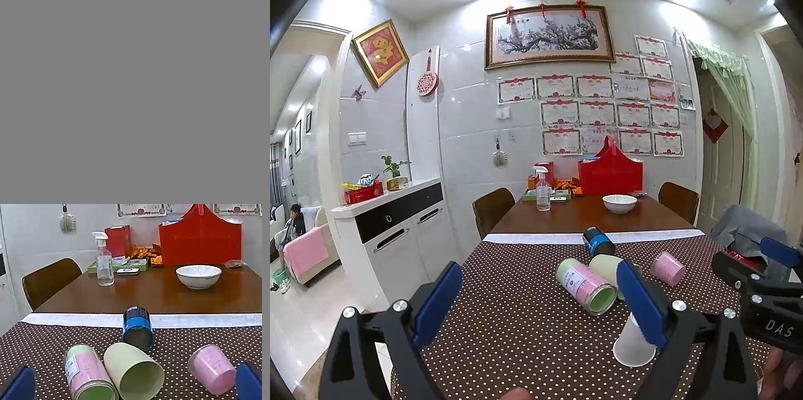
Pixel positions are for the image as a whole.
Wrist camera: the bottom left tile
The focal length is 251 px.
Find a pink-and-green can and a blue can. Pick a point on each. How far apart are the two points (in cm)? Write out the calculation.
Pink-and-green can: at (89, 379), depth ≈ 35.0 cm
Blue can: at (138, 327), depth ≈ 51.4 cm
Offset in the image plane ≈ 9.4 cm
Depth offset = 51.4 − 35.0 = 16.4 cm
Distance = √(offset in the image plane² + depth offset²) = √(9.4² + 16.4²) = 18.9 cm
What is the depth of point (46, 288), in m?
1.057
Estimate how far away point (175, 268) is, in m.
1.205
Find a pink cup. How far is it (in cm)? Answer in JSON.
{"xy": [211, 369], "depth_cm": 37.3}
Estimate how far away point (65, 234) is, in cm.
149.9
